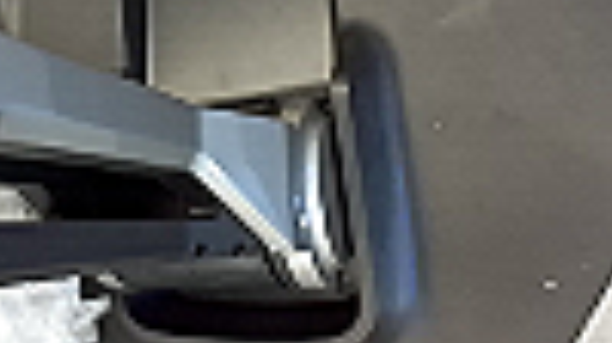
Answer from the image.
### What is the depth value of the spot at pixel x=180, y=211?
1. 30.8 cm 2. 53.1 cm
1.

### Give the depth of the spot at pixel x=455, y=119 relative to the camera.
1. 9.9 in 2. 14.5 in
2.

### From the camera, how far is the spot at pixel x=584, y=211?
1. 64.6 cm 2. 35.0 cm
2.

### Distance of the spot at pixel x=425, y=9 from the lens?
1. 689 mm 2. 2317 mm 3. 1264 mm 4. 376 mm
4.

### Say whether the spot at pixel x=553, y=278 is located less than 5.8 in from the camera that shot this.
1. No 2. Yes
1.

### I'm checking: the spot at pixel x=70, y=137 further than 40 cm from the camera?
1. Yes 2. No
2.

